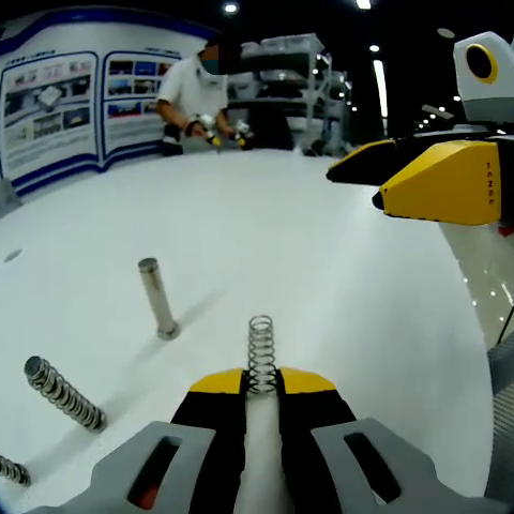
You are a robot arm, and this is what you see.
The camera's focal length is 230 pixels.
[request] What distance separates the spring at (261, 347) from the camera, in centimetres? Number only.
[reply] 14.1
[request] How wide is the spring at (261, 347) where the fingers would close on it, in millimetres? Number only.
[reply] 17
